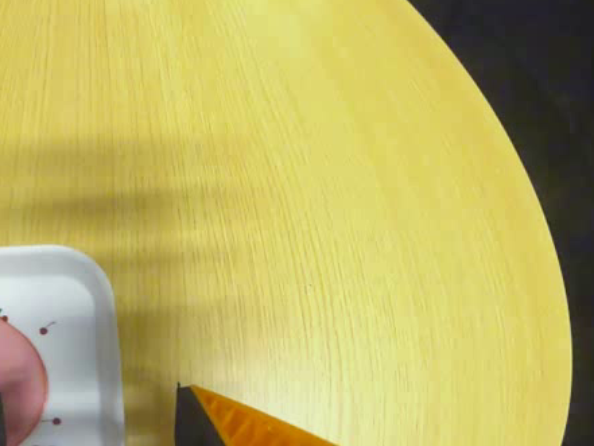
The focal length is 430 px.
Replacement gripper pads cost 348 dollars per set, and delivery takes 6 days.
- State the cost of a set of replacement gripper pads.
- 348 dollars
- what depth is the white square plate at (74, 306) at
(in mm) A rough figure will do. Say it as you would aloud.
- One hundred eighty-five millimetres.
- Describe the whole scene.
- A yellowish wooden table with a rounded edge fills most of the view, against a dark background on the right. At the lower left is part of a white dish with rounded corners and small dark red markings, holding a smooth pink object. An orange and black gripper tip pokes in from the bottom edge, and soft shadows fall across the left of the table.
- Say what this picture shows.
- A light wooden table with a curved edge, with part of a white dish holding something pink at the left and an orange gripper tip at the bottom.
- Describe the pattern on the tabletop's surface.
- It has a fine, streaky wood grain.
